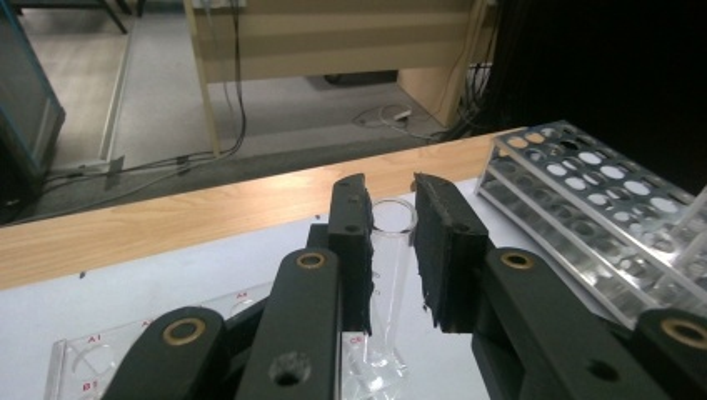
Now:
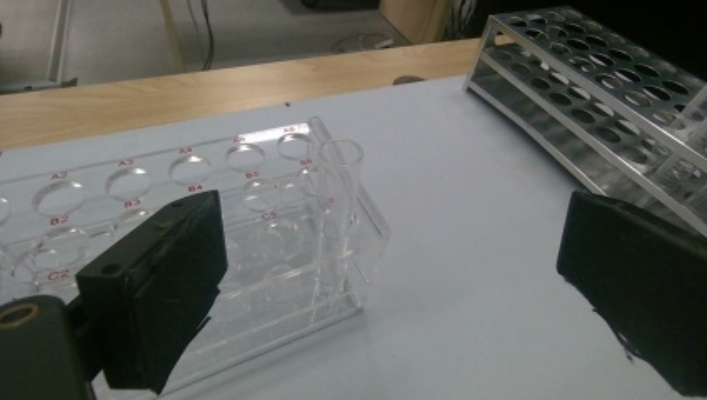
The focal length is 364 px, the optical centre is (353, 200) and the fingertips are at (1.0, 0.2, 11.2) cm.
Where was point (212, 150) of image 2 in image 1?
[262, 292]
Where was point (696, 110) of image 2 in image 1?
[683, 230]
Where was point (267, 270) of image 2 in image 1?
out of view
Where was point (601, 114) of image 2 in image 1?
[596, 227]
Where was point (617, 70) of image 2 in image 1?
[609, 189]
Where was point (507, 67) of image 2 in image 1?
[512, 180]
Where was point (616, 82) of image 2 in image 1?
[607, 200]
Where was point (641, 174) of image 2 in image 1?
[638, 287]
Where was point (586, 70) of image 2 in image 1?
[580, 189]
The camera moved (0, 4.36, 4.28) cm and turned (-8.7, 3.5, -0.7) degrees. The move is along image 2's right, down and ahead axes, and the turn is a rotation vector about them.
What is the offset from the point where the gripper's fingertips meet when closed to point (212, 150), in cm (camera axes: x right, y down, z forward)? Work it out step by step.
Same point in image 1: (262, 292)
Lens distortion: small
With the camera's turn undone = (262, 292) rotated by (8.7, -3.5, 0.7) degrees = (240, 235)
Parallax in y = 235 - 150 = 85 px
Pixels from centre = 235 - 200 = 35 px
Depth = (focal length * move down - pixels from centre * move ahead) / parallax = (364 * 4.36 - 35 * 4.28) / 85 = (1587.04 - 149.8) / 85 = 1437.24 / 85 = 16.9 cm
Right of the camera = (x - centre x) * depth / focal length = (212 - 353) * 16.9 / 364 = -6.5 cm
Down from the camera = (y - centre y) * depth / focal length = (150 - 200) * 16.9 / 364 = -2.3 cm
Offset = (right, down, depth) - fingertips = (-6.5, -2.3, 16.9) - (1.0, 0.2, 11.2) = (-7.5, -2.5, 5.7) cm
Would closing now pinch that exact spot? no
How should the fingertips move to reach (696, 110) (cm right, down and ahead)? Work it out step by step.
Same point in image 1: (683, 230)
Lens distortion: small
With the camera's turn undone = (683, 230) rotated by (8.7, -3.5, 0.7) degrees = (644, 178)
Parallax in y = 178 - 110 = 68 px
Pixels from centre = 178 - 200 = -22 px
Depth = (focal length * move down - pixels from centre * move ahead) / parallax = (364 * 4.36 - (-22) * 4.28) / 68 = (1587.04 - (-94.16)) / 68 = 1681.2 / 68 = 24.7 cm
Right of the camera: about 23.6 cm
Down from the camera: about -6.1 cm
Offset = (right, down, depth) - fingertips = (23.6, -6.1, 24.7) - (1.0, 0.2, 11.2) = (22.6, -6.3, 13.5) cm
Would closing now pinch that exact spot? no
